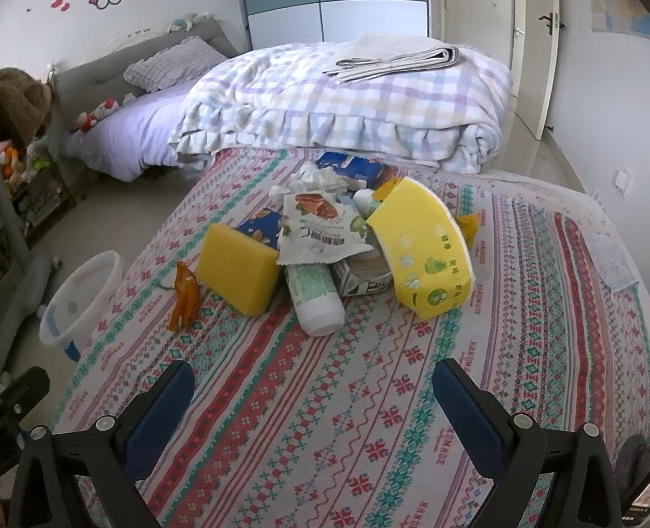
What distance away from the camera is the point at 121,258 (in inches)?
13.00

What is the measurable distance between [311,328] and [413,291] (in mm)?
85

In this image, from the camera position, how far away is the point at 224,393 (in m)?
0.202

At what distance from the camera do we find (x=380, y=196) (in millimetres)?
302

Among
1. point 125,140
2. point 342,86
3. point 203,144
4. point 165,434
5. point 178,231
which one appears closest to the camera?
point 165,434

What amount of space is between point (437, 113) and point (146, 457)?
1.412 feet

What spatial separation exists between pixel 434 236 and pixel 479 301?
0.293 ft

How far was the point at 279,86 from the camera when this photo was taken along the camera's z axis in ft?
1.488

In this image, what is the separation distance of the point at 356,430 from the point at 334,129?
38.7cm

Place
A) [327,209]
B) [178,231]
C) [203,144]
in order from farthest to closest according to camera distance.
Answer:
[203,144]
[178,231]
[327,209]

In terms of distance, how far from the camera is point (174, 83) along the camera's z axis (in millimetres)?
1215

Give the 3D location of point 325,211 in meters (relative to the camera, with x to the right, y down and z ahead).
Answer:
(0.001, -0.049, 0.267)

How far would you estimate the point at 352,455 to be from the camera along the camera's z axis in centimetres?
16.6

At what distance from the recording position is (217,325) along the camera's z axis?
247 millimetres

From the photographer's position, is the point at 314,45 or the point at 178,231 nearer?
the point at 178,231

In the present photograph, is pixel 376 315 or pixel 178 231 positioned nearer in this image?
pixel 376 315

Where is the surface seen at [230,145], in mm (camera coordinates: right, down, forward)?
(-184, -237, 510)

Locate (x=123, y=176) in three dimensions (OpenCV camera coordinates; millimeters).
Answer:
(-854, -389, 959)

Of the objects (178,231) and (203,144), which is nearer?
(178,231)

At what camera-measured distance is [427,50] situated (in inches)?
11.91

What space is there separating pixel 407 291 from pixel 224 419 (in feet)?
0.570

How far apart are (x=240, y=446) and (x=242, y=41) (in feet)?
9.869

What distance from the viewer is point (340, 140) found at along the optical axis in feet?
1.291
